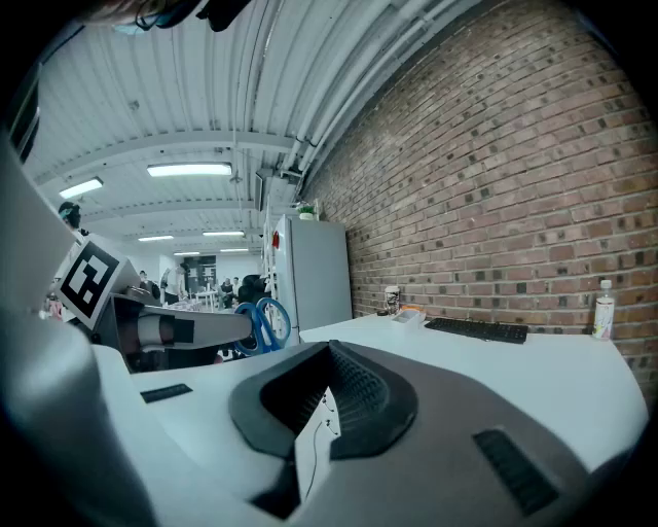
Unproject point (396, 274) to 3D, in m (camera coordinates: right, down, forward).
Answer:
(0.425, 0.063, 0.953)

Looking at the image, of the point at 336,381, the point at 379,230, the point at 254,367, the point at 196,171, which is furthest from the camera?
the point at 196,171

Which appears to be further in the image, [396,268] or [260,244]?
[260,244]

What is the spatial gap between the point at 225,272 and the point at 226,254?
18.05 inches

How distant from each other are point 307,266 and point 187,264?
157.41 inches

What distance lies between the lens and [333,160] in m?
1.583

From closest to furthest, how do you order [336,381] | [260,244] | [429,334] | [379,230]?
[336,381]
[429,334]
[379,230]
[260,244]

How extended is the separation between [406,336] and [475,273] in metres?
0.415

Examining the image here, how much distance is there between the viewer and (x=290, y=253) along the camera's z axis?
109.7 centimetres

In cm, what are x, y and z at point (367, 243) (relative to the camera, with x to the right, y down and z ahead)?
(29.2, -16.5, 119.0)

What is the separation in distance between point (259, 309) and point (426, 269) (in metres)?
0.847

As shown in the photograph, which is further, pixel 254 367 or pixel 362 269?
pixel 362 269

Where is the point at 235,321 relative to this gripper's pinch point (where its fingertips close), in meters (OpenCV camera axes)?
(-0.085, 0.003, 0.027)

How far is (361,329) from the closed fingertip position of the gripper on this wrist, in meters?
0.733

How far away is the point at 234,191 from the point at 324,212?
2.273 m

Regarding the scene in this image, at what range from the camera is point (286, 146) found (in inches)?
65.67

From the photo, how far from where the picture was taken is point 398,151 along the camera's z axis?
32.90 inches

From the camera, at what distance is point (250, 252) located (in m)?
3.873

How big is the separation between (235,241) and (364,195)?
371.4cm

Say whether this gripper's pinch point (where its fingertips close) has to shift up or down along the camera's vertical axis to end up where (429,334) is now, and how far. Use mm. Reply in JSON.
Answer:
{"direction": "down", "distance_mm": 245}

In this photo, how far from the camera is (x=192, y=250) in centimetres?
323.9

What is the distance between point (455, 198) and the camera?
583 mm

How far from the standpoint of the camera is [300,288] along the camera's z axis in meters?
1.107

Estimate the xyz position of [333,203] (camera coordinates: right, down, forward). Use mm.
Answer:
(36, -669, 1631)

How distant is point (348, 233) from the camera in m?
1.421

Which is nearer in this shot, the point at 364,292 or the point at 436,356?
the point at 436,356

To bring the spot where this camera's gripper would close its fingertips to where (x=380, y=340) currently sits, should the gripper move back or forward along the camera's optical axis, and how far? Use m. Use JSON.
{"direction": "forward", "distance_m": 0.501}
